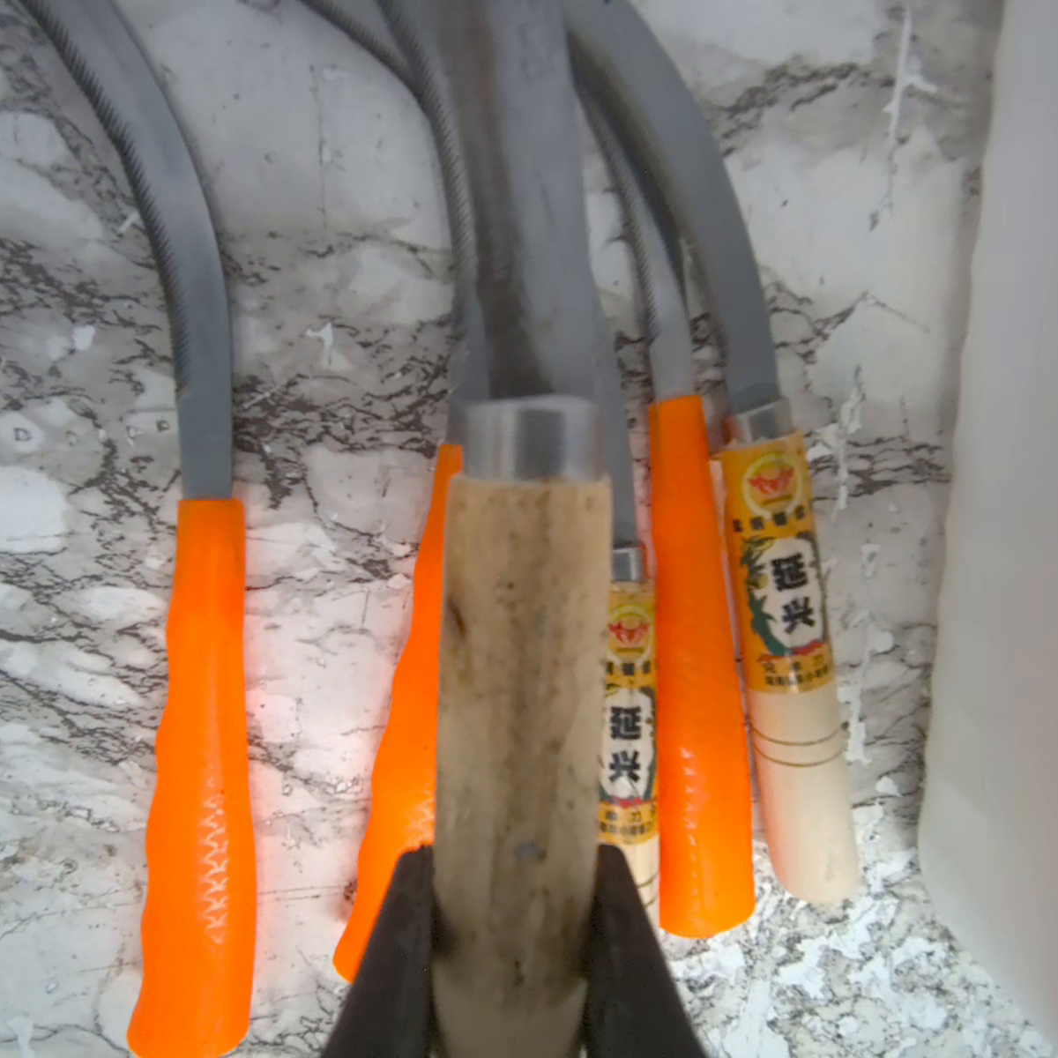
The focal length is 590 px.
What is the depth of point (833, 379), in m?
0.167
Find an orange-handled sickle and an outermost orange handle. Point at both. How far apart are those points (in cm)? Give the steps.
Orange-handled sickle: pixel (405, 765), depth ≈ 16.0 cm
Outermost orange handle: pixel (699, 725), depth ≈ 16.5 cm
Offset across the image ≈ 8.1 cm
Depth offset = 16.5 − 16.0 = 0.5 cm
Straight-line distance = √(offset across the image² + depth offset²) = √(8.1² + 0.5²) = 8.1 cm
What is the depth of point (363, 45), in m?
0.136
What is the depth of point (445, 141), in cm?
14.1
